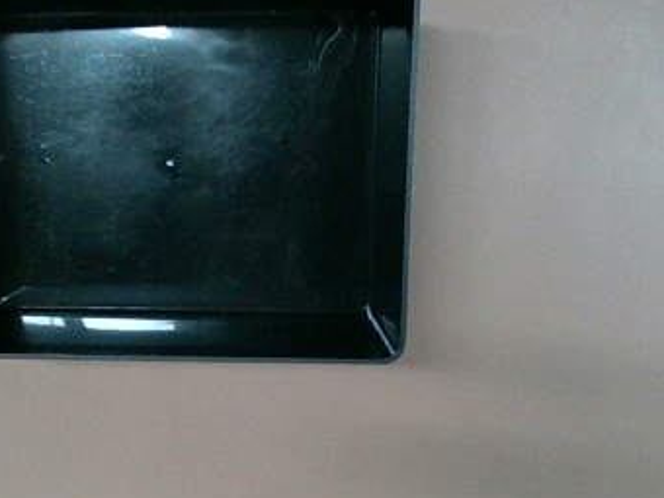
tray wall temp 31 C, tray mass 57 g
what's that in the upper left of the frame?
It's an empty black plastic tray.
The box located at x=166, y=178 is how far from the camera? Measure in centimetres. Roughly is fine.
56 cm.
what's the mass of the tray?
57 g
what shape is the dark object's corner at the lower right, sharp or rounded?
The corner is slightly rounded.
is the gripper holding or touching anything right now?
Nothing visible
Can you measure the box located at x=166, y=178 to pixel x=465, y=387? Measure in centimetres. Roughly is fine.
28 cm.
What distance separates pixel x=157, y=188 from the camera? Measure in centimetres. Roughly is fine.
56 cm.
How far from the camera would you say pixel x=467, y=153 is? Measure in centimetres. Roughly is fine.
58 cm.
